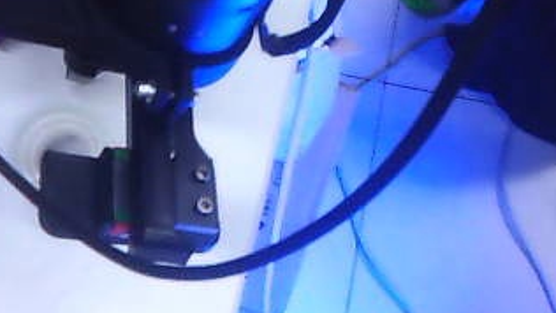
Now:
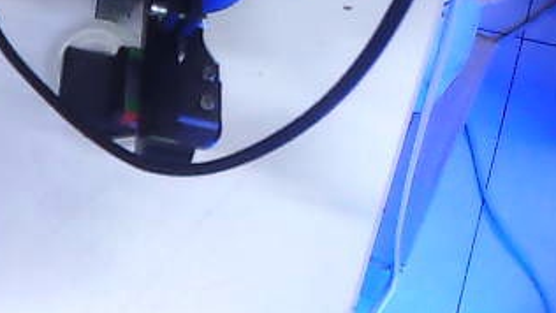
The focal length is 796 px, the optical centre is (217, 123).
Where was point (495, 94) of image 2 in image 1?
[363, 136]
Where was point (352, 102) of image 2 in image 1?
hidden
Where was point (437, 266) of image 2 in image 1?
[318, 310]
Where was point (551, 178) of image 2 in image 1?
[420, 216]
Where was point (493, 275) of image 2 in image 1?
out of view
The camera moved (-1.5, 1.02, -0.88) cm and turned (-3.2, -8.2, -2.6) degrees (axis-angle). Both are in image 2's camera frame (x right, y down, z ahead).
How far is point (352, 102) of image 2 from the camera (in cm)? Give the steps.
Same point in image 1: hidden, so can't triangulate
Depth by eye ~ 36.5 cm
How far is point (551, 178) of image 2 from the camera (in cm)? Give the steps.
Same point in image 1: (420, 216)
Lens distortion: small
Without the rotation = (420, 216) rotated by (3.2, 8.2, 2.6) degrees = (542, 187)
Parallax in x = 542 - 551 = -9 px, too small to triangulate
Depth by eye ~ 107.2 cm
